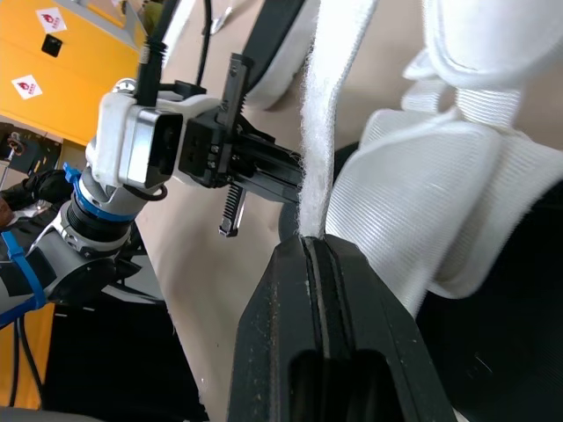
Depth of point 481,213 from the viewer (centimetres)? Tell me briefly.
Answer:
Along the camera's viewing axis, point 481,213 is 11.4 centimetres out.
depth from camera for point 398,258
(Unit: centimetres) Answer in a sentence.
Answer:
From the viewpoint of this photo, point 398,258 is 11.9 centimetres away.
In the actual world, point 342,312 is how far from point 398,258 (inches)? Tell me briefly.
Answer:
distance from point 342,312 to point 398,258 is roughly 2.5 inches
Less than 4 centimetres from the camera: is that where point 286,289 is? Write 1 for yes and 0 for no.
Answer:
0
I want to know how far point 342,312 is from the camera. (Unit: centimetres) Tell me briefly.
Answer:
Point 342,312 sits 6.2 centimetres from the camera.
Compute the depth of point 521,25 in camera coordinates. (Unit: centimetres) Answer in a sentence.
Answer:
In this image, the depth of point 521,25 is roughly 8.7 centimetres.
